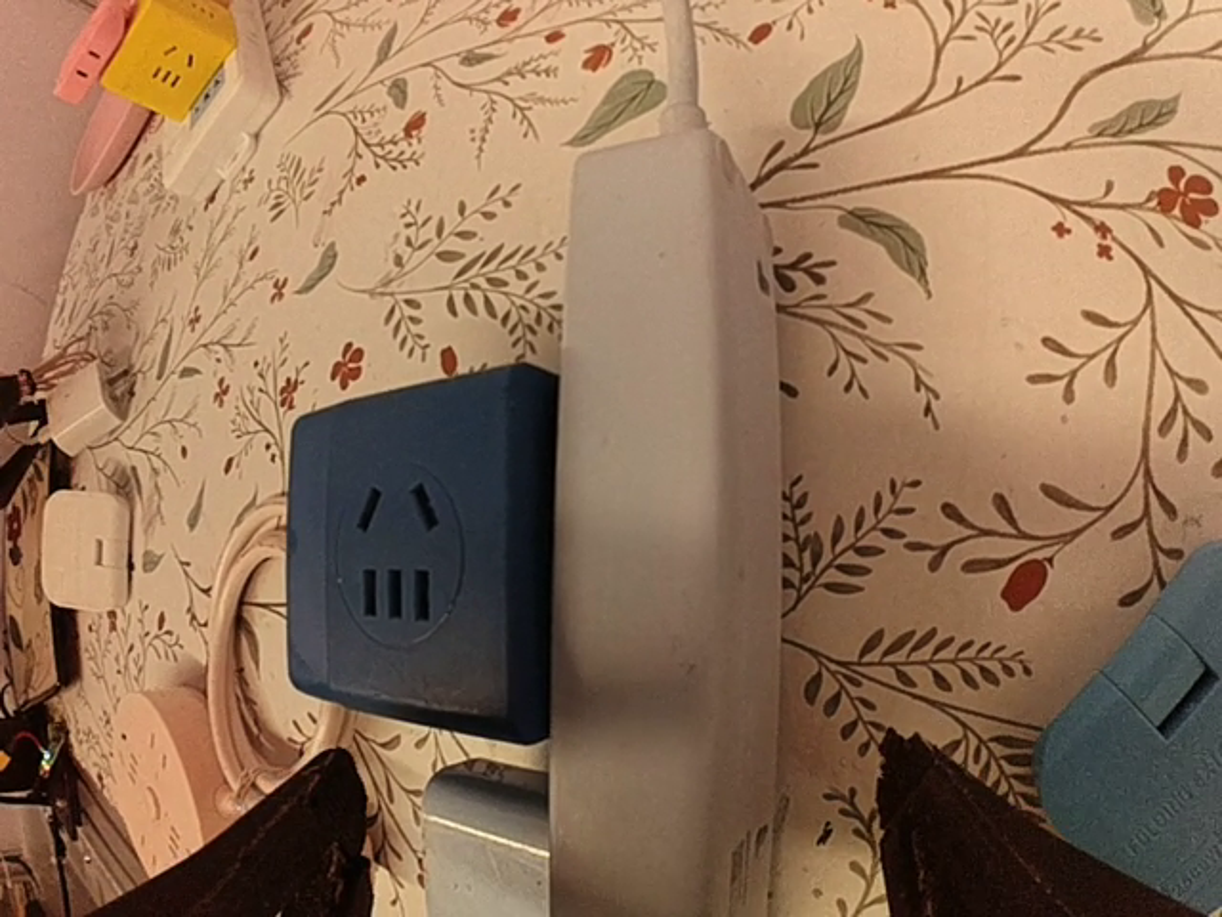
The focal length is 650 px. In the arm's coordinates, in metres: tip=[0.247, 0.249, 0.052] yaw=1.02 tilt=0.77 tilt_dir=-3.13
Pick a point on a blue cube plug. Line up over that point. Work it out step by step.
Blue cube plug: at (421, 554)
Spot straight below the gripper: (623, 788)
Gap right in the picture ≈ -0.027 m
Gap up in the picture ≈ 0.037 m
Picture right, in the arm's axes = (cos(yaw), sin(yaw)) = (cos(1.02), sin(1.02)) = (0.523, 0.852)
Picture up, in the arm's axes = (-sin(yaw), cos(yaw)) = (-0.852, 0.523)
Move = gap right × picture right + gap up × picture up = -0.027 × (0.523, 0.852) + 0.037 × (-0.852, 0.523) = (-0.046, -0.004) m
New position = tip + move = (0.247, 0.249) + (-0.046, -0.004) = (0.201, 0.245) m
Distance to move = √((-0.046)² + (-0.004)²) = 0.046 m
Lined up before moving (within 0.02 m)? 0.046 ≥ 0.02, so no
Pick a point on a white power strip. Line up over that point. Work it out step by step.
White power strip: at (669, 383)
Spot straight below the gripper: (623, 788)
Gap right in the picture ≈ 0.013 m
Gap up in the picture ≈ 0.062 m
Picture right, in the arm's axes = (cos(yaw), sin(yaw)) = (cos(1.02), sin(1.02)) = (0.523, 0.852)
Picture up, in the arm's axes = (-sin(yaw), cos(yaw)) = (-0.852, 0.523)
Move = gap right × picture right + gap up × picture up = 0.013 × (0.523, 0.852) + 0.062 × (-0.852, 0.523) = (-0.046, 0.044) m
New position = tip + move = (0.247, 0.249) + (-0.046, 0.044) = (0.201, 0.293) m
Distance to move = √((-0.046)² + 0.044²) = 0.064 m
Lined up before moving (within 0.02 m)? 0.064 ≥ 0.02, so no
